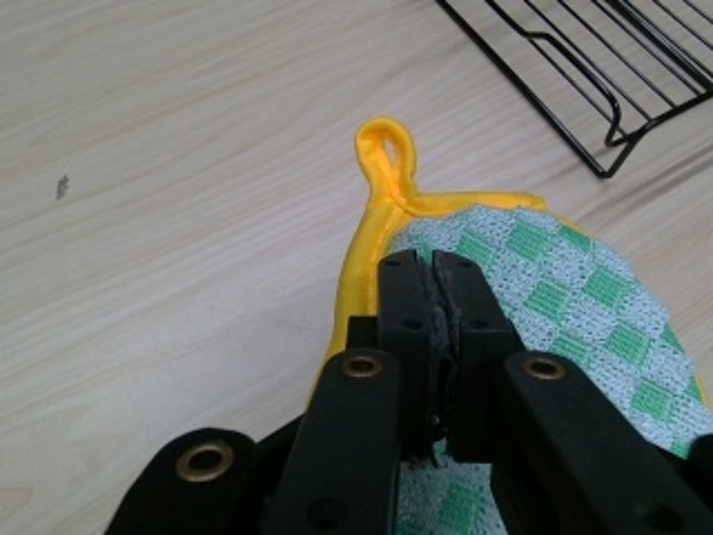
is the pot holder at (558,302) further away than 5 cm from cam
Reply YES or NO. YES
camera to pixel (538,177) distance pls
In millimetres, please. 268 mm
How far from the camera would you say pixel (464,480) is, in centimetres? 9.4 cm
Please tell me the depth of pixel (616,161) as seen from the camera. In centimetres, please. 25.3 cm
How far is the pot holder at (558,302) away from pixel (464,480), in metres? 0.059 m
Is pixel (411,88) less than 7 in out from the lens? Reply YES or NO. NO
